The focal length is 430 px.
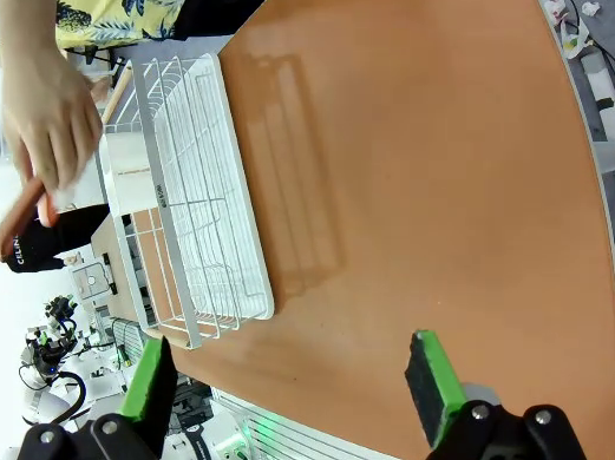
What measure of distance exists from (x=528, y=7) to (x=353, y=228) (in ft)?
0.958

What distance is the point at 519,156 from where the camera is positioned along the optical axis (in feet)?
1.011

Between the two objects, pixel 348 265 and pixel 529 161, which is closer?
pixel 529 161

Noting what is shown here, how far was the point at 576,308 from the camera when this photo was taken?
282mm

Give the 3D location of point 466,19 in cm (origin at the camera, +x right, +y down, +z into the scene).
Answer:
(13.7, -18.1, 31.9)

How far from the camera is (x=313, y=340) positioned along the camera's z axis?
0.571m

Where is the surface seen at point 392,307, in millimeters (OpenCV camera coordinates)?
(91, 82, 447)

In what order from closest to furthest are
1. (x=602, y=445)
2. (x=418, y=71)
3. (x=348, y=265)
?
1. (x=602, y=445)
2. (x=418, y=71)
3. (x=348, y=265)

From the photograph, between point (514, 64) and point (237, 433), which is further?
point (237, 433)

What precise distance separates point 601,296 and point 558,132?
0.415 feet

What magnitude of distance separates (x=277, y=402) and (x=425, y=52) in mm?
591

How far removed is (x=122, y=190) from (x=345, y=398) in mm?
530

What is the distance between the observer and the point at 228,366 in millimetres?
850

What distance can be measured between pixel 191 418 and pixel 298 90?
6.591 ft

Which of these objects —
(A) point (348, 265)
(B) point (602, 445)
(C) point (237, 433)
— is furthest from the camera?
(C) point (237, 433)

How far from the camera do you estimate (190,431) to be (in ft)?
3.453

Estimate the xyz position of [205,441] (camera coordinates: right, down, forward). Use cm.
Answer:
(-26.8, 56.2, 102.0)

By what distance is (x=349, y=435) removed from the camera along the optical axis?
539 millimetres

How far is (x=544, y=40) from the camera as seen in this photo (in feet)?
0.890

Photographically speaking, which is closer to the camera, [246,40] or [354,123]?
[354,123]

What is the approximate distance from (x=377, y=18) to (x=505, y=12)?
142mm

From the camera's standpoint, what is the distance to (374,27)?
39.9 cm

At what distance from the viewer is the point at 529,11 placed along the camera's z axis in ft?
0.901
